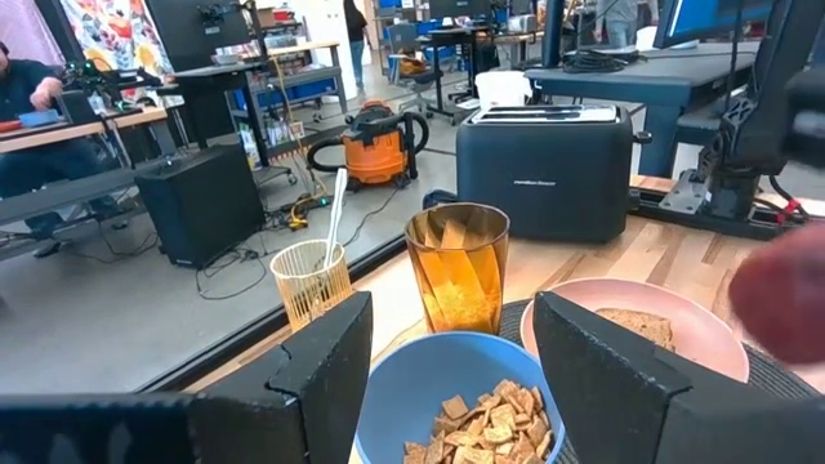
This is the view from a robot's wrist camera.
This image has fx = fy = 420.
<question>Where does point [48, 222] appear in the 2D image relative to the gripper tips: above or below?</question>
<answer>above</answer>
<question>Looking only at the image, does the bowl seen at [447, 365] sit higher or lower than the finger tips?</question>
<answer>lower</answer>
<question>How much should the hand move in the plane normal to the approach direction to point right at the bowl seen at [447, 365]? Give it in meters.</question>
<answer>0.017 meters to the right, 0.177 meters down</answer>
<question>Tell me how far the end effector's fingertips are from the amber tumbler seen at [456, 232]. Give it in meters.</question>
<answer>0.295 meters</answer>
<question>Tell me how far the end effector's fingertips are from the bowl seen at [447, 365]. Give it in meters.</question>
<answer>0.275 meters</answer>
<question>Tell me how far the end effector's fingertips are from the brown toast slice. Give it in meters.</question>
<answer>0.412 meters</answer>
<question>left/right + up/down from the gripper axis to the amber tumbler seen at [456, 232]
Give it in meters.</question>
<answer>0.028 meters to the right, 0.079 meters down</answer>
